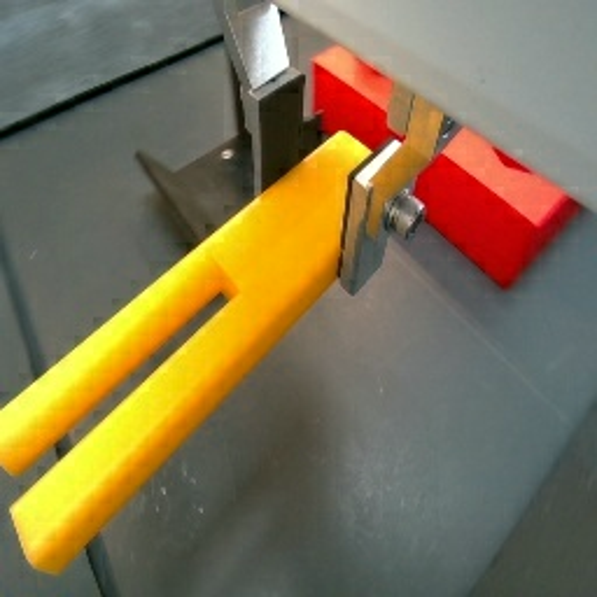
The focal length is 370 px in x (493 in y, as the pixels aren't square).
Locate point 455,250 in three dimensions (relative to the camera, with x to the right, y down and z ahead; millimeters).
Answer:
(132, -30, 293)

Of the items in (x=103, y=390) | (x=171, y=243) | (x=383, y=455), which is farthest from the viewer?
(x=171, y=243)

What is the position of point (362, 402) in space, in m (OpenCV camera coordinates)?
(0.045, 0.048, 0.232)

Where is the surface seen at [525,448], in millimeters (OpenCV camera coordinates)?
(139, 66, 214)

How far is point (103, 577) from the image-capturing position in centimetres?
18.8

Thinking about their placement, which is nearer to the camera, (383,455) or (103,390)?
(103,390)

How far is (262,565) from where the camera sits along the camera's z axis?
18.9 cm

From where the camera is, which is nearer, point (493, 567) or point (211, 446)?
point (493, 567)

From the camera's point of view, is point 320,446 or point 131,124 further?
point 131,124

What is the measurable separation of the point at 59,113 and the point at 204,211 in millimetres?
239

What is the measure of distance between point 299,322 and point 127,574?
0.152 metres

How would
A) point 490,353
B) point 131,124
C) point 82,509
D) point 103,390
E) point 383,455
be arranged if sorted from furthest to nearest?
point 131,124 → point 490,353 → point 383,455 → point 103,390 → point 82,509

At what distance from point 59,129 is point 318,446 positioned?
38.4cm

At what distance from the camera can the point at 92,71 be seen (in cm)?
42.1

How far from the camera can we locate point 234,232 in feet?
0.431

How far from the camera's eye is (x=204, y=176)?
1.103 feet

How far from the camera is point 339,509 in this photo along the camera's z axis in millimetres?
201

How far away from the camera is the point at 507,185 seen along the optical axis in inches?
9.95

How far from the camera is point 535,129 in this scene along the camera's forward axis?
2.10 inches

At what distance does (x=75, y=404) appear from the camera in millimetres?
108

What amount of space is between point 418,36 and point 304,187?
83mm

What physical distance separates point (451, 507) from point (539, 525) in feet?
0.134

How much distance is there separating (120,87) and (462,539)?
48.3cm
